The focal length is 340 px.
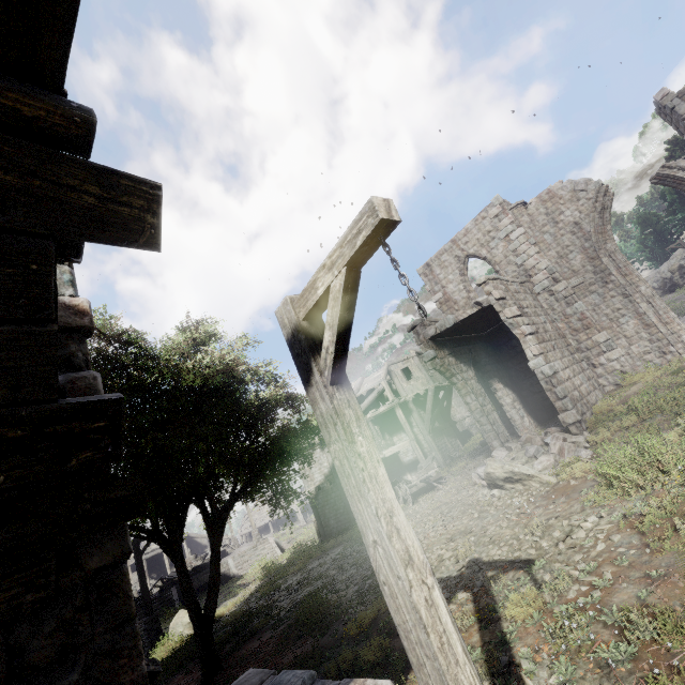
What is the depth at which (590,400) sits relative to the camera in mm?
13227

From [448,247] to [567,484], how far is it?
1451cm

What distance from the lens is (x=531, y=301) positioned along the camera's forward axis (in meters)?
15.8

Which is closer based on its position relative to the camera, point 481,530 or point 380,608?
point 380,608

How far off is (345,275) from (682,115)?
23.0 meters

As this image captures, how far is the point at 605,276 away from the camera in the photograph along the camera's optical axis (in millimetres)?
15195

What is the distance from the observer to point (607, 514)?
655 cm

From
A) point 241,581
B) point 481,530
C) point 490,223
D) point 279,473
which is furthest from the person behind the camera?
point 241,581

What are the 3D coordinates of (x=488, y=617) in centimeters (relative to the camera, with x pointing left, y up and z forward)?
(-238, -447, 558)

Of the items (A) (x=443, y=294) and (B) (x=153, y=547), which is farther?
(B) (x=153, y=547)

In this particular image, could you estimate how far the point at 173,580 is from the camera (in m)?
29.4

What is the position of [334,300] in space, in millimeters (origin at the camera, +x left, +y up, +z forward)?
(62, 328, 2656)

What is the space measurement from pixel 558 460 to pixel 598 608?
20.1ft

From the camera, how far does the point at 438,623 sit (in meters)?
2.31

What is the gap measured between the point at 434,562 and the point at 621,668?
17.6 ft

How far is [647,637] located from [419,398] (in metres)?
22.6

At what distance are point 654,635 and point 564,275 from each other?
50.9ft

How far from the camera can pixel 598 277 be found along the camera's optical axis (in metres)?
15.4

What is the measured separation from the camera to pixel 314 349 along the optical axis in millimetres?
2959

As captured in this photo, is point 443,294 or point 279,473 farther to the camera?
point 443,294

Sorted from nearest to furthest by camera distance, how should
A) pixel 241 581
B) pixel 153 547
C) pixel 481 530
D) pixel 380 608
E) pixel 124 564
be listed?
1. pixel 124 564
2. pixel 380 608
3. pixel 481 530
4. pixel 241 581
5. pixel 153 547

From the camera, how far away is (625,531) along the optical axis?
5.81 meters

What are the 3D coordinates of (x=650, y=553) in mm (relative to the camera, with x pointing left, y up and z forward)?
(-4531, -3112, 5043)
